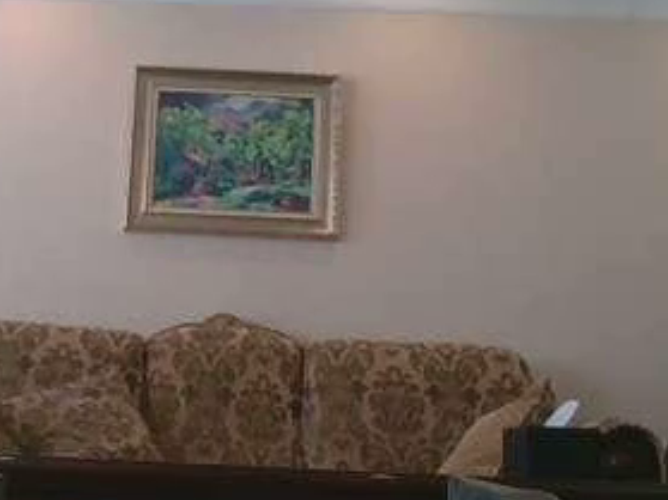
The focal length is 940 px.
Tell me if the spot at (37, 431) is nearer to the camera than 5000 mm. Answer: Yes
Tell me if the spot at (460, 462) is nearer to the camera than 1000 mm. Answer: No
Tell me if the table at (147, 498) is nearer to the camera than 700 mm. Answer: No
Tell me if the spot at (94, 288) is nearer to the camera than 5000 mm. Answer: Yes
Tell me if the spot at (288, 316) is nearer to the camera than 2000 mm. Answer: No
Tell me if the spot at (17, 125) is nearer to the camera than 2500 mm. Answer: No
